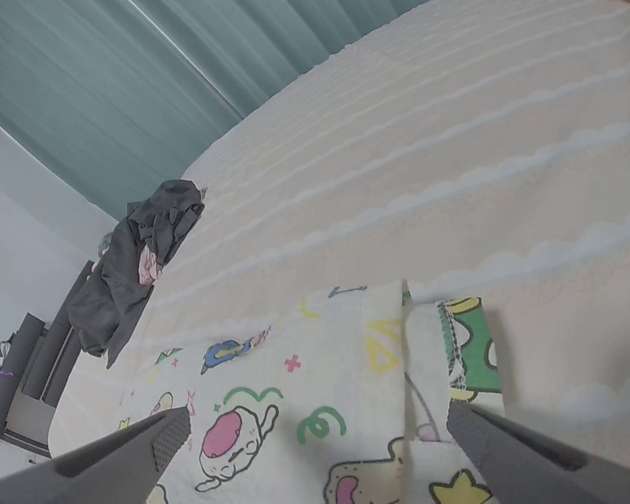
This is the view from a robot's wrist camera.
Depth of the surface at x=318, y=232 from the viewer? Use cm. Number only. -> 25.3
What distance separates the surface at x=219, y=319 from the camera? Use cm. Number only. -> 27.0
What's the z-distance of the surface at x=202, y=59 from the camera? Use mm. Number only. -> 1233
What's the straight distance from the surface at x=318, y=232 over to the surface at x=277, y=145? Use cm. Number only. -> 35.6
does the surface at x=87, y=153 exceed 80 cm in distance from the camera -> yes
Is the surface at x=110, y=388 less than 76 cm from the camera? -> yes
